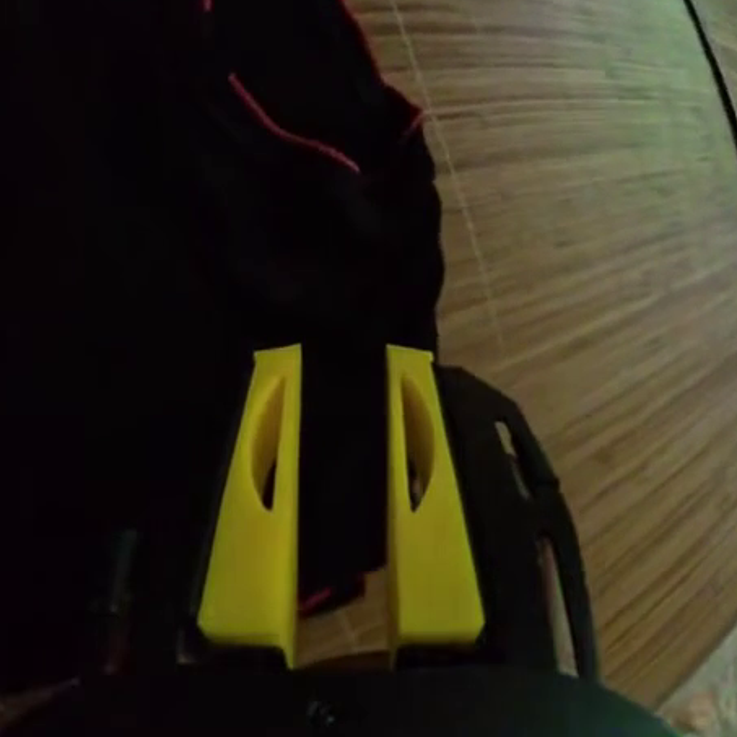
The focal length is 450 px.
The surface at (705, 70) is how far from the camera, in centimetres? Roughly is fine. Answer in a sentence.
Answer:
The range from the camera to the surface at (705, 70) is 30 centimetres.
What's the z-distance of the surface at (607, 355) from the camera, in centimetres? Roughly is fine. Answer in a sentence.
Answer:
The depth of the surface at (607, 355) is 27 centimetres.
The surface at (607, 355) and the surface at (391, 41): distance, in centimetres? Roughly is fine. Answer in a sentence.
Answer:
The segment joining the surface at (607, 355) and the surface at (391, 41) has a length of 22 centimetres.
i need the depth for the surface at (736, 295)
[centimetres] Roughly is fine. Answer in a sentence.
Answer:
The camera is separated from the surface at (736, 295) by 33 centimetres.
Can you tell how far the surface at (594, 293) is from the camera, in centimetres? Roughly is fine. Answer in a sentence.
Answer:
The depth at the surface at (594, 293) is 26 centimetres.
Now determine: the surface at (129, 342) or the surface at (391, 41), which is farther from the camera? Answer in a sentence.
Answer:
Of the surface at (129, 342) and the surface at (391, 41), the more remote from the camera is the surface at (391, 41).
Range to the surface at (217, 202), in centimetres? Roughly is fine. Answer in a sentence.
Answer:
From the lens, the surface at (217, 202) is about 17 centimetres away.
